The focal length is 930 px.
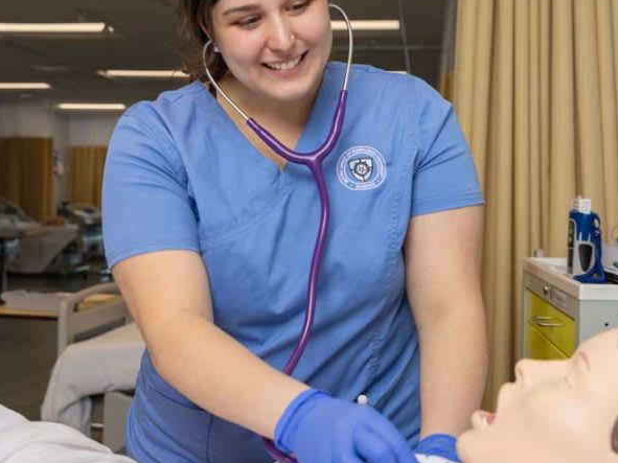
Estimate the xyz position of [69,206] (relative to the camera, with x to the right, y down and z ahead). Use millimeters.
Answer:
(-3381, -355, 13097)

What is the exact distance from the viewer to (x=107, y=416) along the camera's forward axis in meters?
2.83

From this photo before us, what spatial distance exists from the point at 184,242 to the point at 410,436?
0.42 m

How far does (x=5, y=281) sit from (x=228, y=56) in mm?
8027

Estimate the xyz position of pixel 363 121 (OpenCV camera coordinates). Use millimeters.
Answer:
(72, -146, 1234)

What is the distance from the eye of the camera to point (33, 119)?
13.1 metres

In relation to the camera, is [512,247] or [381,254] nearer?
[381,254]

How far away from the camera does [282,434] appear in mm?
879

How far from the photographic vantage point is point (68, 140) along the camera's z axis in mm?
14623

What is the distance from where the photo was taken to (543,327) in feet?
7.45

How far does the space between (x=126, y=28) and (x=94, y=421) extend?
12.2 feet

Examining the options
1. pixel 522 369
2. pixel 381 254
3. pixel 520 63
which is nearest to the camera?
pixel 522 369

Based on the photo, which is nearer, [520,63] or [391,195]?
[391,195]

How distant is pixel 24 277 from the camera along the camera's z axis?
32.2ft

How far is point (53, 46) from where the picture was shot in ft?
25.0

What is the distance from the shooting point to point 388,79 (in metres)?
1.27

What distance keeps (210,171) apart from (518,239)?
157cm

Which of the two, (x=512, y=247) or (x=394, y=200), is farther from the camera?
(x=512, y=247)

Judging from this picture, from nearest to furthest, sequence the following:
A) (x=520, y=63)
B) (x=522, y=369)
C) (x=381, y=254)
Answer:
1. (x=522, y=369)
2. (x=381, y=254)
3. (x=520, y=63)

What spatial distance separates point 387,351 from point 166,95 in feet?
1.49

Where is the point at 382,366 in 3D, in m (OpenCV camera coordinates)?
(0.10, 0.18, 1.22)

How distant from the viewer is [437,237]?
3.95 feet

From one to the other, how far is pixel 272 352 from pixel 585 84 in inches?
64.0
